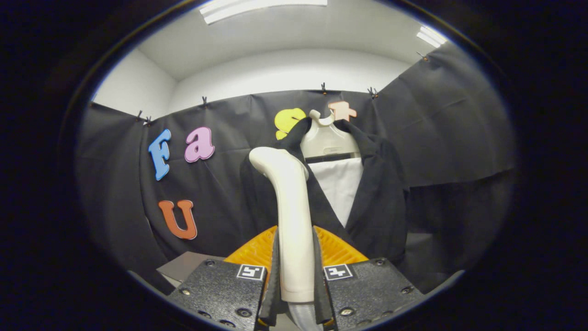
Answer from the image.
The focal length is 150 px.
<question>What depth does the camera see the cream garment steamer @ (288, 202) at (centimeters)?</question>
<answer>Estimated at 13.1 cm.</answer>
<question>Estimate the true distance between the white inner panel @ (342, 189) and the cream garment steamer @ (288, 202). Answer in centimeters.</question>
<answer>Estimated: 18.2 cm.</answer>
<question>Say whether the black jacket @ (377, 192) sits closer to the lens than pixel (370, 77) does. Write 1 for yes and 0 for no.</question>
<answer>1</answer>
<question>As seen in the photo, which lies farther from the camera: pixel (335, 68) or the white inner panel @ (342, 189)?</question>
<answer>The more distant is pixel (335, 68).</answer>
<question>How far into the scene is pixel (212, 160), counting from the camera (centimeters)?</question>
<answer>Close to 67.1 cm.</answer>
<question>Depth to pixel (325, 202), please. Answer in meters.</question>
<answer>About 0.258 m from the camera.</answer>
